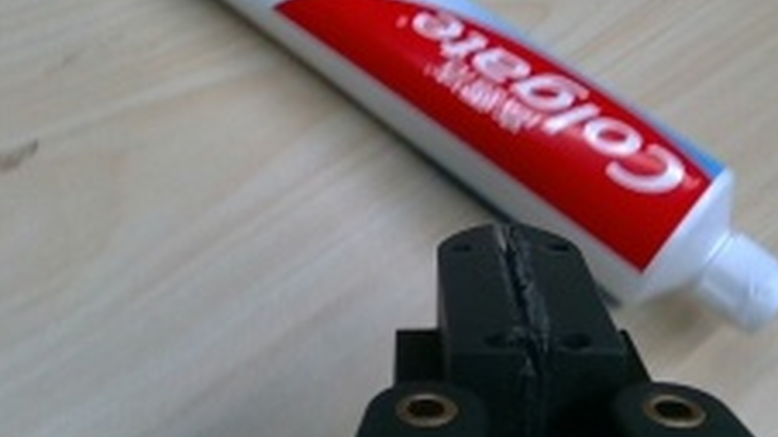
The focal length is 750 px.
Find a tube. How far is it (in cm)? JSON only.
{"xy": [466, 46], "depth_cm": 17.7}
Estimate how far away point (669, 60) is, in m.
0.231
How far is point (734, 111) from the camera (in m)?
0.224
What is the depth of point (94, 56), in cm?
19.0
